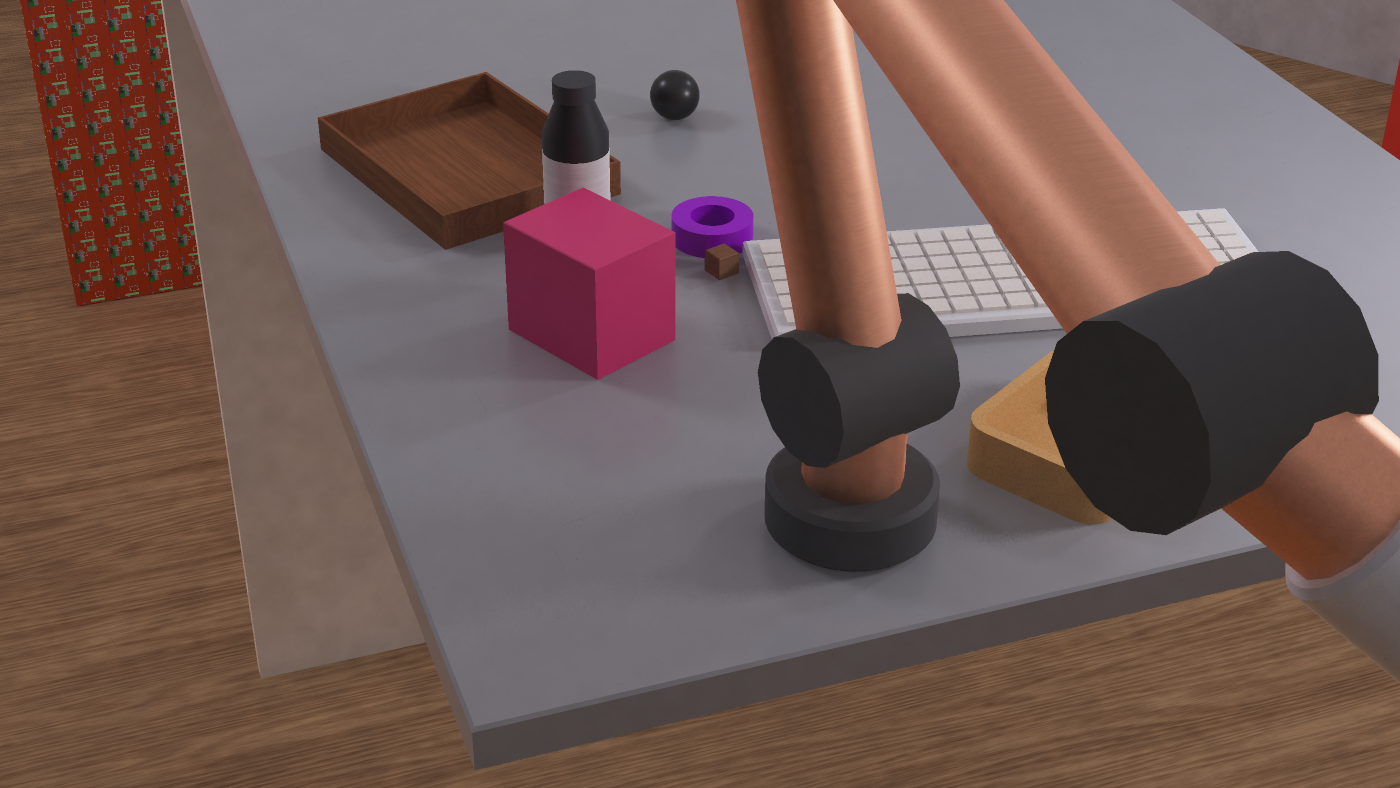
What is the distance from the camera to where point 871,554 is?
1.148m

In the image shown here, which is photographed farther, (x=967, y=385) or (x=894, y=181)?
(x=894, y=181)

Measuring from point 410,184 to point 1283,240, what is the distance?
0.645 meters

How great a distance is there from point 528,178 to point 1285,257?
0.918 metres

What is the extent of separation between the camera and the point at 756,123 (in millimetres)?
1645

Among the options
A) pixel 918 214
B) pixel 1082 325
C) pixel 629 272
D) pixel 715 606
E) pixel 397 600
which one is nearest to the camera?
pixel 1082 325

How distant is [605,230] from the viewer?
132.1 centimetres

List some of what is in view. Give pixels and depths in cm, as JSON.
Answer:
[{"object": "tray", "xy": [448, 155], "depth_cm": 158.7}]

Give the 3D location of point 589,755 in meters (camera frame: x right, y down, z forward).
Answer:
(-0.127, 0.417, 2.368)

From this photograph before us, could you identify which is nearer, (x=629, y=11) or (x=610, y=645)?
(x=610, y=645)

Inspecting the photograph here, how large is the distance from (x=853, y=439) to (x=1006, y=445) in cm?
14.3

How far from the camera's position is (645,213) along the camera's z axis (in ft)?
4.973

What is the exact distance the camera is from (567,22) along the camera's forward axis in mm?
1815

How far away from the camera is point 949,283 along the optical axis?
4.586ft

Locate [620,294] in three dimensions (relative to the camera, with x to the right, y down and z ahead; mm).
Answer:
(-51, -63, 1306)

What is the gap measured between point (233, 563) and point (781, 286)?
1.464 metres

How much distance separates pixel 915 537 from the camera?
1157mm

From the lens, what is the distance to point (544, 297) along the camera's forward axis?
1330 mm
